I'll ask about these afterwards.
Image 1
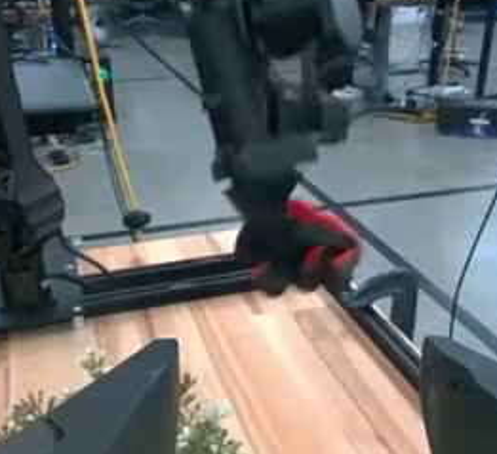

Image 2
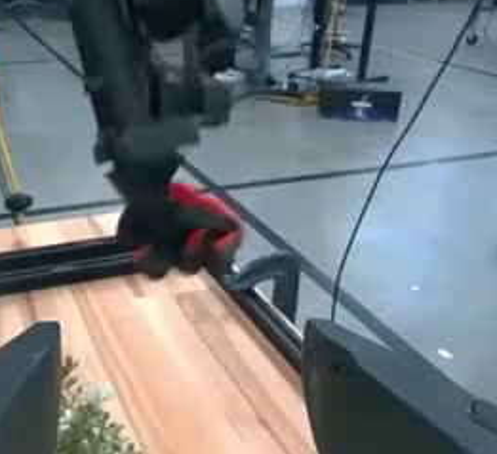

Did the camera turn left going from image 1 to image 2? No.
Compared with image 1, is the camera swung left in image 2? No.
